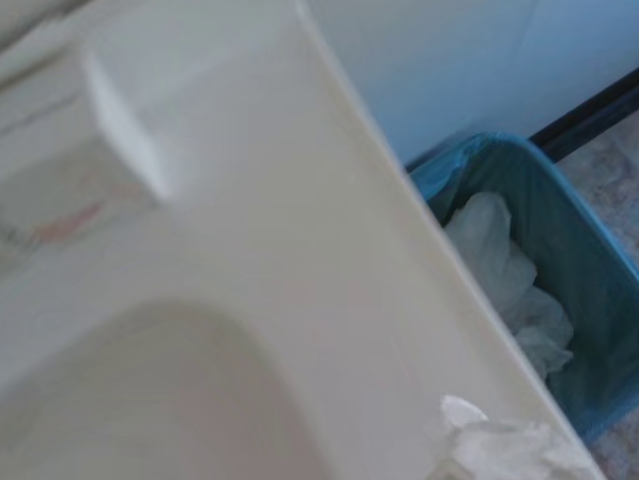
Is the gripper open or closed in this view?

The gripper's fingers can't be made out in this photo, so it isn't clear whether it is open or closed.

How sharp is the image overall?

Blurry and soft

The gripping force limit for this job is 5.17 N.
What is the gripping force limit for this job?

The gripping force limit is 5.17 N.

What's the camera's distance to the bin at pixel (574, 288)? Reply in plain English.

I'd say 0.842 m.

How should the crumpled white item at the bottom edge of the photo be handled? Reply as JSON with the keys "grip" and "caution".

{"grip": "gentle pinch on a raised fold", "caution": "it looks thin and soft, so avoid tearing it"}

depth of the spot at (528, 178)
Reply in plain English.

The depth is 0.792 m.

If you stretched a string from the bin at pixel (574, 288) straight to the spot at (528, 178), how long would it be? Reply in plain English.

They're about 0.166 m apart.

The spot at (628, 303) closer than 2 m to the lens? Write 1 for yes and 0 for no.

1

